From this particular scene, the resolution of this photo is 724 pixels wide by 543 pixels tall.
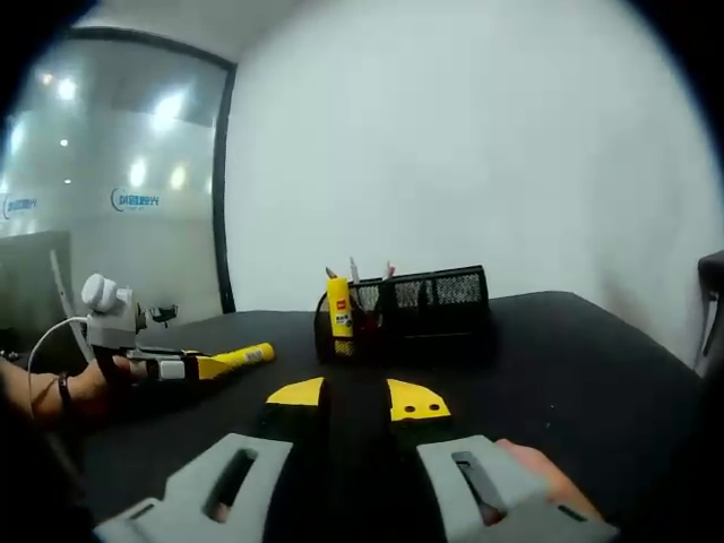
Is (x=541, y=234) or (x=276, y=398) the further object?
(x=541, y=234)

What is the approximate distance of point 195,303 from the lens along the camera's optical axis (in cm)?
86.3

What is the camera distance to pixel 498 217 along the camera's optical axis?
1.622 feet

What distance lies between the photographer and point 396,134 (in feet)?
1.935

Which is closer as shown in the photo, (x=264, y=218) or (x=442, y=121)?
(x=442, y=121)

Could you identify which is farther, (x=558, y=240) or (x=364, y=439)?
(x=558, y=240)

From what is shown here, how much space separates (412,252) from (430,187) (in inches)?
6.98

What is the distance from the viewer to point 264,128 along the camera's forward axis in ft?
2.736

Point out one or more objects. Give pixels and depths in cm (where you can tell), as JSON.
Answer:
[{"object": "glass partition", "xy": [102, 192]}, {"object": "glue stick", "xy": [242, 356], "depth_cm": 29.0}, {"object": "black mesh holder", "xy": [424, 308]}]

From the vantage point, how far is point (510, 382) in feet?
0.559

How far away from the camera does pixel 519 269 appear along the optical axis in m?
0.481

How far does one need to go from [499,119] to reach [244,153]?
0.999 meters

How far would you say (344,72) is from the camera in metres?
0.641

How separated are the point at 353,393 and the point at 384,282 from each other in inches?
6.97

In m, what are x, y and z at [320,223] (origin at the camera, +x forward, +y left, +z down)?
(0.729, 0.124, -0.148)

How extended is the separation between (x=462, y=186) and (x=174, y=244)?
1082 millimetres

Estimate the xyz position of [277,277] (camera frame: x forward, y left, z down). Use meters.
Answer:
(0.839, 0.302, 0.025)

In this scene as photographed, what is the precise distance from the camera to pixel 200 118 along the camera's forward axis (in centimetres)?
85.6
